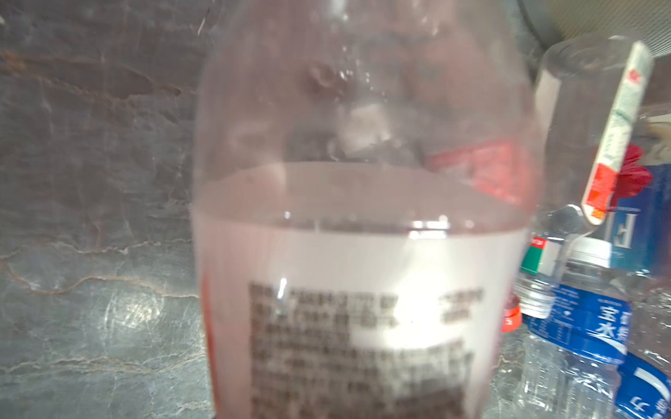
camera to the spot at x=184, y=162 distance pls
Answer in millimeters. 157
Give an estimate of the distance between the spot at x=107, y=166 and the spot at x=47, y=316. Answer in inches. 3.0
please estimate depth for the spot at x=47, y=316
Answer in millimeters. 141
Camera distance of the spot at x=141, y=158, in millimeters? 150
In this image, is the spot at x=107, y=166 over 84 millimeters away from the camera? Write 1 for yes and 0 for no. 1
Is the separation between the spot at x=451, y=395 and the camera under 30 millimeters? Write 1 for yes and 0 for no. 0
